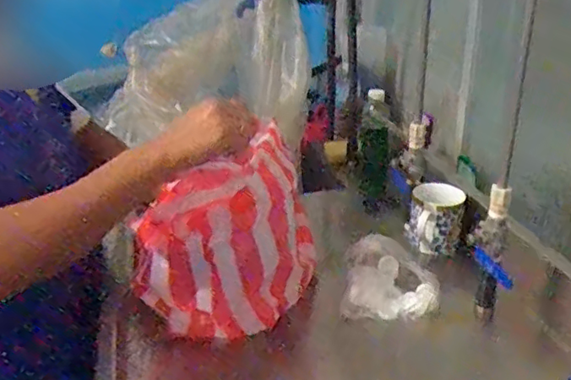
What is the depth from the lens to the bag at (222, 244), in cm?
78.7
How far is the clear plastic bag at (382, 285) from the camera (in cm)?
90.3
